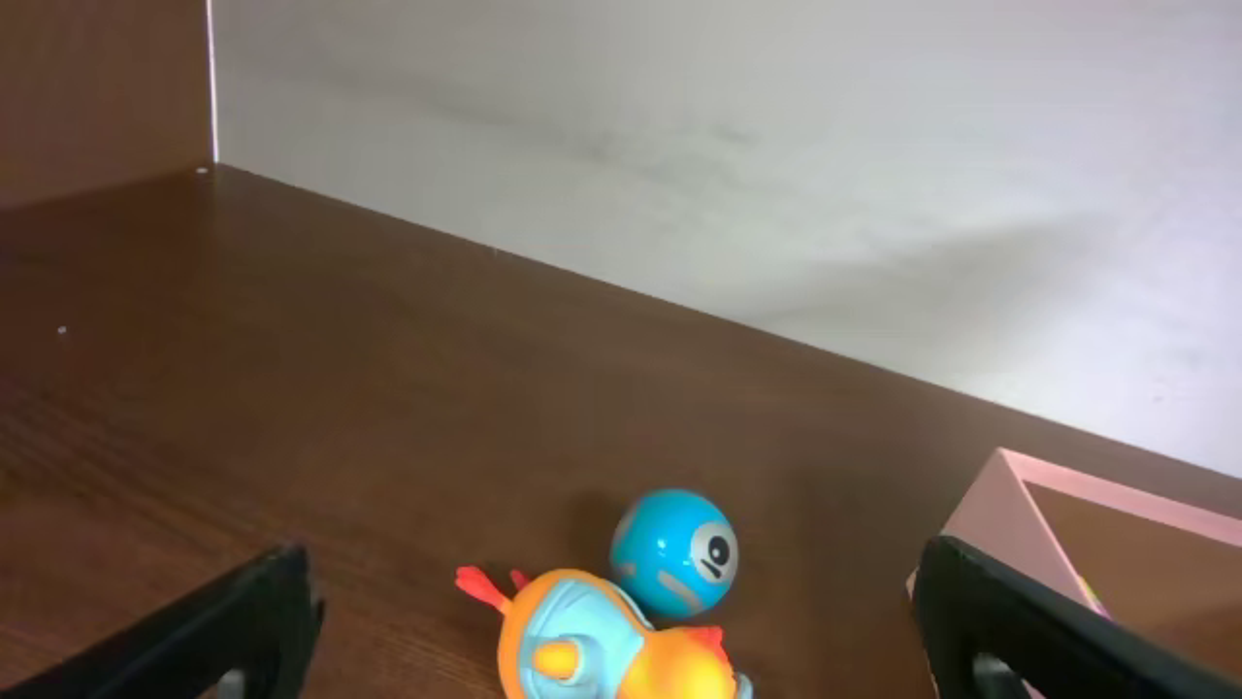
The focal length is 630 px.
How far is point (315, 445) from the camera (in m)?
0.344
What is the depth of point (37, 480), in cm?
28.4
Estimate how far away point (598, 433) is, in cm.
41.5
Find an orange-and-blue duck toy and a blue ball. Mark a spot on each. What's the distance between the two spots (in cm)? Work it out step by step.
Orange-and-blue duck toy: pixel (585, 651), depth ~ 22.0 cm
Blue ball: pixel (674, 542), depth ~ 27.2 cm
Gap in the image plane ~ 4.2 cm
Depth gap = 27.2 - 22.0 = 5.2 cm
Total distance = sqrt(gap in the image plane**2 + depth gap**2) = sqrt(4.2**2 + 5.2**2) = 6.7 cm
